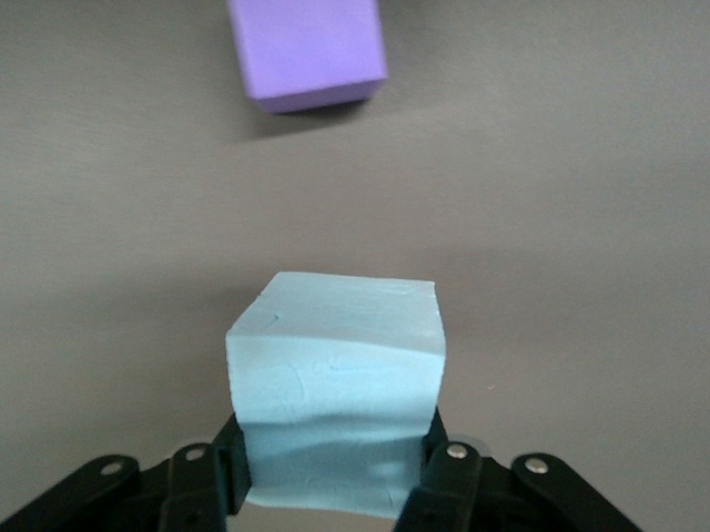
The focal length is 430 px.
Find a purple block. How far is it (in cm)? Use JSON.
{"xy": [312, 54], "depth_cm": 19.1}
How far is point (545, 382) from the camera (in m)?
0.303
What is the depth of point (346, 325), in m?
0.123
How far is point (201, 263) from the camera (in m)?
0.267
